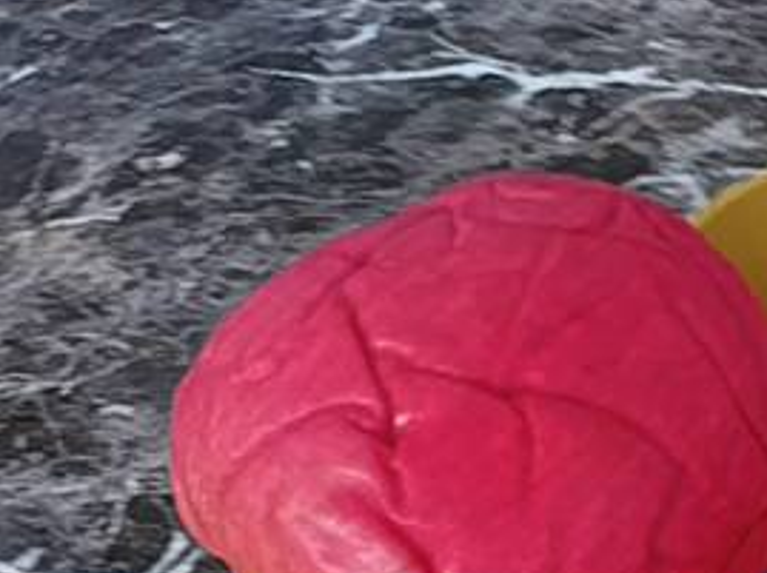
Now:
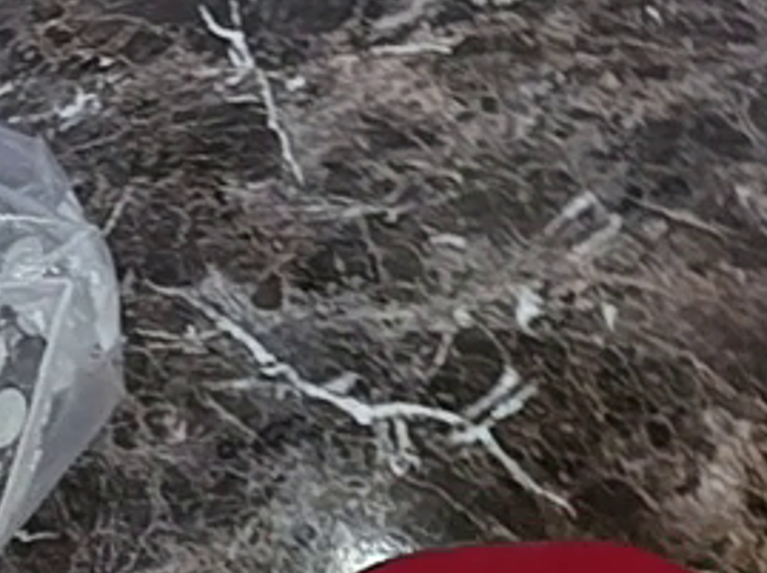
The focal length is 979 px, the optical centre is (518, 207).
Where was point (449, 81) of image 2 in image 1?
[116, 250]
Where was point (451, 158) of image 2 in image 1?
[118, 327]
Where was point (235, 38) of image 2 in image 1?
out of view
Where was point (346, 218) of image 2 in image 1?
[25, 394]
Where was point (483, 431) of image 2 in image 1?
out of view
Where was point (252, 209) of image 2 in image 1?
out of view
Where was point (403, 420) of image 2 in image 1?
out of view
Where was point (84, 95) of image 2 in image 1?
out of view
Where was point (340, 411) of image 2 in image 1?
out of view
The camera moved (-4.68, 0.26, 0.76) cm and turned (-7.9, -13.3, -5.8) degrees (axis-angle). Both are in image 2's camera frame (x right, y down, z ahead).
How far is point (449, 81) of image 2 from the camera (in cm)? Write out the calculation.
Match in image 1: (116, 250)
Lens distortion: too large to triangulate
Depth ≈ 42.4 cm
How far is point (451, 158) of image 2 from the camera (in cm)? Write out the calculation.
Match in image 1: (118, 327)
Lens distortion: too large to triangulate
Depth ≈ 39.8 cm
